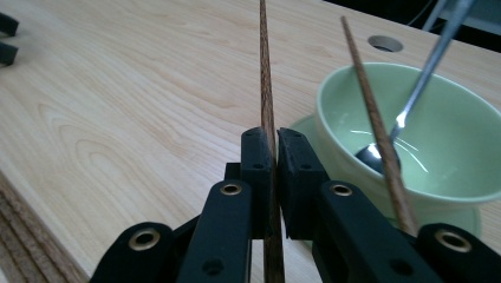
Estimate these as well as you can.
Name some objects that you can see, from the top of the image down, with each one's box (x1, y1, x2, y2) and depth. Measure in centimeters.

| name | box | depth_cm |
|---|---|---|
| silver metal spoon | [356, 0, 476, 173] | 19.0 |
| light green bowl | [315, 62, 501, 215] | 19.2 |
| light green saucer | [291, 116, 481, 238] | 18.7 |

